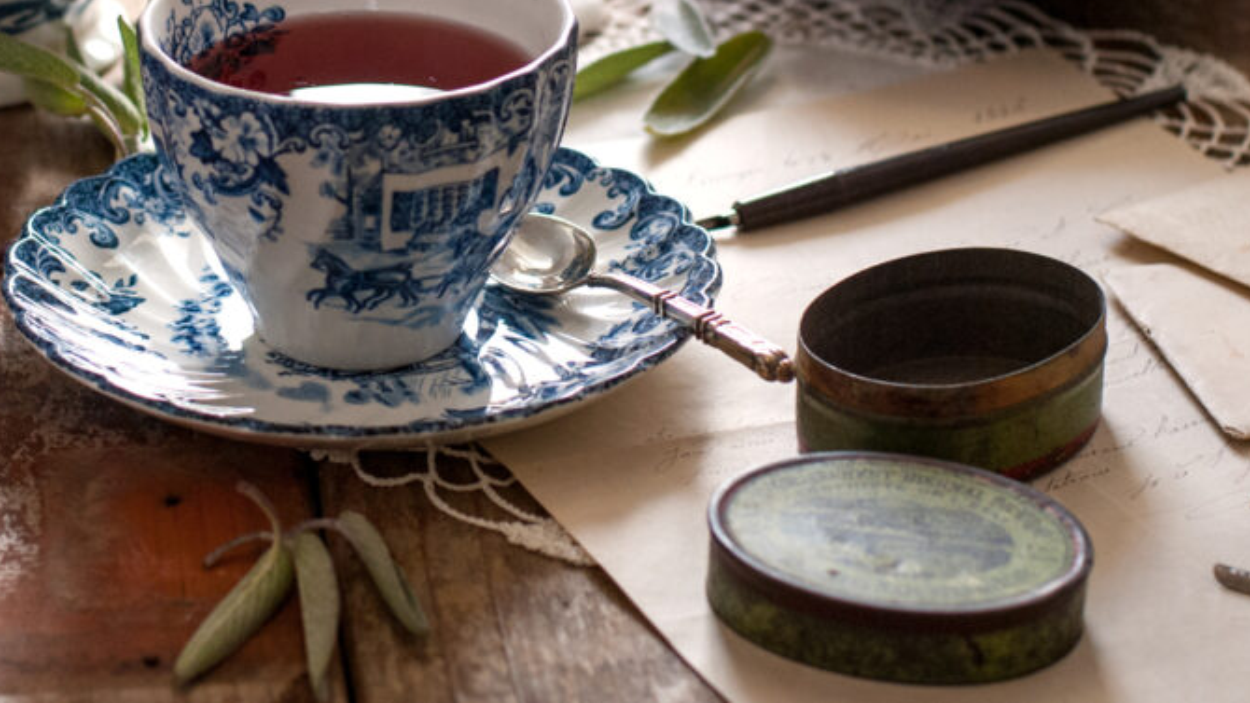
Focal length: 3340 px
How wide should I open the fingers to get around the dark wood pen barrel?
0.007 m

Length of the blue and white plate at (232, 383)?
0.145 m

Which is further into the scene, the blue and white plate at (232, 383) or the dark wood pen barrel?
the dark wood pen barrel

